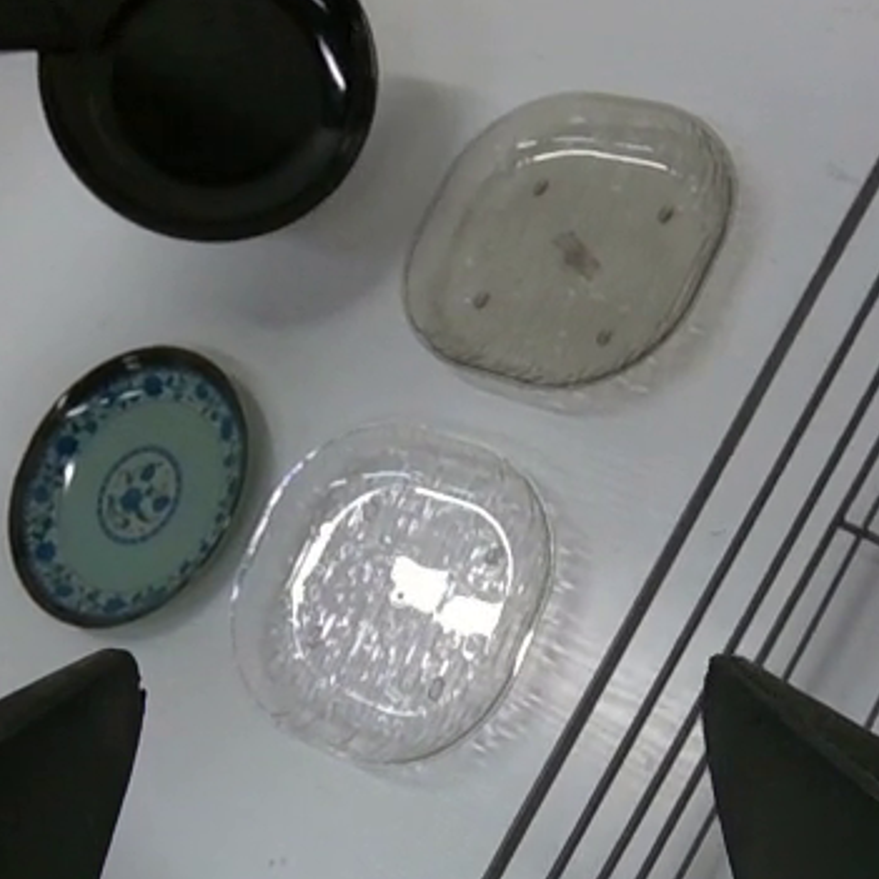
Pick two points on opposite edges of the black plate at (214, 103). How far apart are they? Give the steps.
Physical span ≈ 14.6 cm
Opposite edges: (43, 97), (374, 97)
Apparent span = 374 - 43 = 331 px
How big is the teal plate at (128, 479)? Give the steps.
Physical span ≈ 14.9 cm
Opposite edges: (62, 620), (194, 356)
Apparent span = sqrt((194 - 62)^2 + (620 - 356)^2) = 295 px
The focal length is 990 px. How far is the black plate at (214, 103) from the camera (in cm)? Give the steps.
Depth = focal length * physical span / apparent span = 990 * 14.6 / 331 = 43.7 cm
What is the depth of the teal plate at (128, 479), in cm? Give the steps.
Depth = focal length * physical span / apparent span = 990 * 14.9 / 295 = 50.0 cm
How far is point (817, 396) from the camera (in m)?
0.344
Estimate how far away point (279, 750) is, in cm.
43.3
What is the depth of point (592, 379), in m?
0.425
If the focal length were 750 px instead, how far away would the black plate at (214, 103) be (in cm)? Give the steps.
Depth = focal length * physical span / apparent span = 750 * 14.6 / 331 = 33.1 cm
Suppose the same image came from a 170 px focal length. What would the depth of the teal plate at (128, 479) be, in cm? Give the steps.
Depth = focal length * physical span / apparent span = 170 * 14.9 / 295 = 8.6 cm
